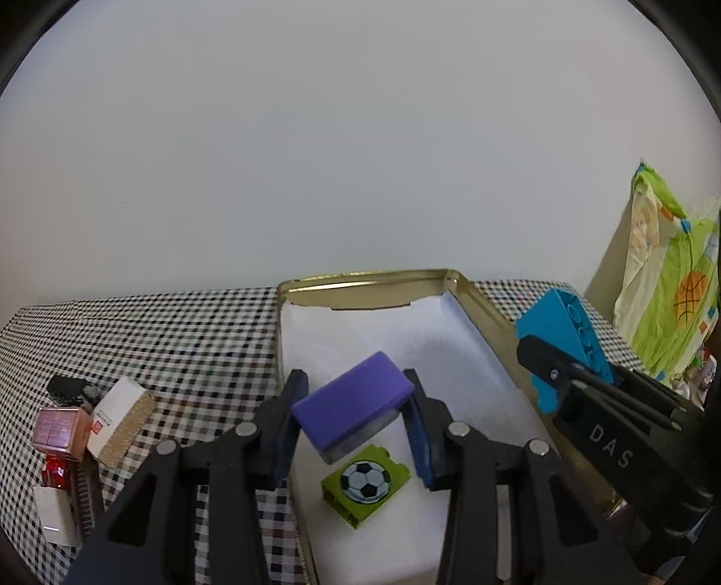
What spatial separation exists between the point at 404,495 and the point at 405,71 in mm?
365

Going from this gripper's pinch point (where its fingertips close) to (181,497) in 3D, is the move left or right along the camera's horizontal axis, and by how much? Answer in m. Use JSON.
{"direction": "left", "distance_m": 0.046}

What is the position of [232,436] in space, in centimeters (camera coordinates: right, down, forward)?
(-3.7, 3.9, 7.0)

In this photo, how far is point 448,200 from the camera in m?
0.299

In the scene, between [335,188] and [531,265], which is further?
[531,265]

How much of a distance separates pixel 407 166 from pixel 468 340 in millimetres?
195

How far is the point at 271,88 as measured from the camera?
8.02 inches

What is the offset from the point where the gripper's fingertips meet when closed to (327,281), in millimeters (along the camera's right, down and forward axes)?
(-27, -59, 133)

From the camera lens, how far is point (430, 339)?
25.9 centimetres

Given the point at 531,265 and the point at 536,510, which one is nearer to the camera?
the point at 536,510

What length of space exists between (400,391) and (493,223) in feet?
1.040

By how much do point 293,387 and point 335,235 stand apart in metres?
0.238

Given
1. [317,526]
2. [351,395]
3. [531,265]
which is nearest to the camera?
[351,395]

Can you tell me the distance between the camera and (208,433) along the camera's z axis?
0.169 metres

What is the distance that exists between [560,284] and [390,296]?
0.341 metres

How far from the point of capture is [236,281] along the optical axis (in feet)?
1.081

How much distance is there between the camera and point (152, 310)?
27.9 cm

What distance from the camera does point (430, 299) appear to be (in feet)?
0.990

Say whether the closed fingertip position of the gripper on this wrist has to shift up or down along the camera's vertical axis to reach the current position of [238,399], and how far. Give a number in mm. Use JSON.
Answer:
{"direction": "down", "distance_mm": 39}

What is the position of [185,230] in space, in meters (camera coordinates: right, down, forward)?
(-0.204, -0.091, 0.280)

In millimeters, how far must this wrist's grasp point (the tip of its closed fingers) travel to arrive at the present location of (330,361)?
102

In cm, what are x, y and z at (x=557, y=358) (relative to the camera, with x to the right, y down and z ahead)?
(10.4, 2.7, 11.3)

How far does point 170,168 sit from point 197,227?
8.1 cm

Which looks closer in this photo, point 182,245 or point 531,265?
point 182,245

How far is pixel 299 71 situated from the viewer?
0.196 m

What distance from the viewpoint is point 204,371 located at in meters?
0.216

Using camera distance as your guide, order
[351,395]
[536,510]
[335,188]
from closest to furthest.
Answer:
[536,510]
[351,395]
[335,188]
